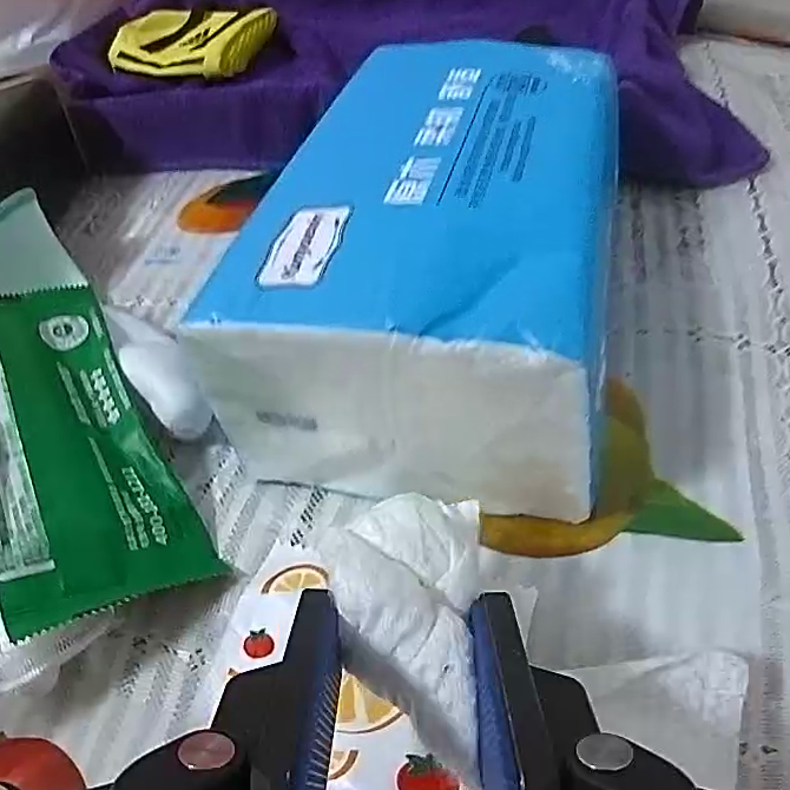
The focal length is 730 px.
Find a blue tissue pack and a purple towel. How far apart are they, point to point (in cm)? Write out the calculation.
Blue tissue pack: pixel (427, 264), depth ≈ 14.5 cm
Purple towel: pixel (392, 28), depth ≈ 39.2 cm
Gap across the image ≈ 20.8 cm
Depth gap = 39.2 - 14.5 = 24.7 cm
Straight-line distance = sqrt(gap across the image^2 + depth gap^2) = sqrt(20.8^2 + 24.7^2) = 32.3 cm
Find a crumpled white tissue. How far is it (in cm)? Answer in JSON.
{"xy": [409, 583], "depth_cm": 11.5}
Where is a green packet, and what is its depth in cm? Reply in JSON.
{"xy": [59, 441], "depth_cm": 17.3}
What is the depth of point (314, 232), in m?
0.158
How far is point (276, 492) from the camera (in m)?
0.185
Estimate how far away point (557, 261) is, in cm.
14.4
